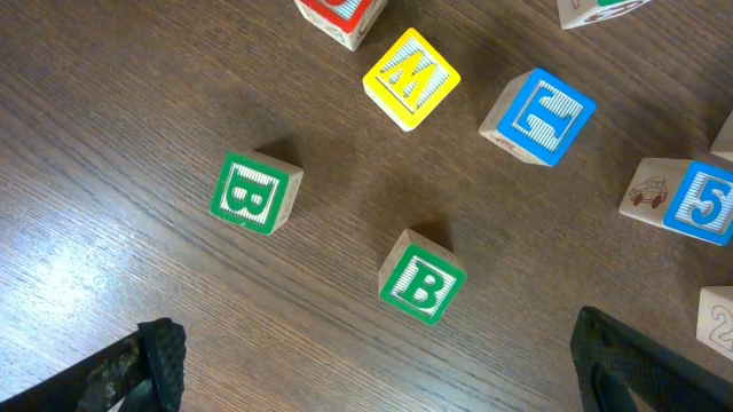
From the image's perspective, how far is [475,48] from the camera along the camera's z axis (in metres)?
0.179

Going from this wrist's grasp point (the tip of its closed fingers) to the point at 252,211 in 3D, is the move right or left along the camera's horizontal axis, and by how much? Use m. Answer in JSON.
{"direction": "left", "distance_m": 0.050}

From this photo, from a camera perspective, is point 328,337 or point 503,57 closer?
point 503,57

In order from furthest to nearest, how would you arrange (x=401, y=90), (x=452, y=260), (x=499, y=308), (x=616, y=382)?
(x=499, y=308) > (x=452, y=260) > (x=401, y=90) > (x=616, y=382)

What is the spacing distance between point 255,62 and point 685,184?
202 millimetres

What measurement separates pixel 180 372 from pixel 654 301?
0.225 m

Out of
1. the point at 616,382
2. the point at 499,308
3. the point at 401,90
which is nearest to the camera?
the point at 616,382

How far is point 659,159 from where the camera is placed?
6.76 inches

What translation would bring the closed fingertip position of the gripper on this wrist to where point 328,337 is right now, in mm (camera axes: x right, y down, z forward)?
(-21, 39, 112)

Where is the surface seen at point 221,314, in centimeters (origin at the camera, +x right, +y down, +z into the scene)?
(-8.2, 6.0, 20.8)

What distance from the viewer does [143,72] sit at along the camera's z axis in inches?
7.42

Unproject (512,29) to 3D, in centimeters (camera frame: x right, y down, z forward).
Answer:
(7.0, -8.5, 17.7)

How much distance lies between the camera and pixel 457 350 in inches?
8.08

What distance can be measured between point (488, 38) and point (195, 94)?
149 millimetres

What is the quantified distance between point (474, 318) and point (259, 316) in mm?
119

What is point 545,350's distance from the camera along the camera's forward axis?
0.666 ft

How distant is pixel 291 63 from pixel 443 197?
0.102 m

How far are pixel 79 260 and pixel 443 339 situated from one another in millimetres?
208

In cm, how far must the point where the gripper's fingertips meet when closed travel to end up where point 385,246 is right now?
10.3

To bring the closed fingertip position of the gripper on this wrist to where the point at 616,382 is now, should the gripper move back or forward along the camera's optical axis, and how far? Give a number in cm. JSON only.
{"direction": "back", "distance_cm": 2.1}

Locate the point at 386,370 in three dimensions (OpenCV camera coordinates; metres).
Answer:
(0.011, 0.092, 0.209)

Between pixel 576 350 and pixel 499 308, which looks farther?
pixel 499 308

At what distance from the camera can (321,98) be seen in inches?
7.35

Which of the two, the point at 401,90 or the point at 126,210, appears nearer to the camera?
the point at 401,90

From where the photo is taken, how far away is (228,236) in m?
0.200

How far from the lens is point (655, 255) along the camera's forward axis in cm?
19.1

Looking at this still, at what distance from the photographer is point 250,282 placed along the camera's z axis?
0.204m
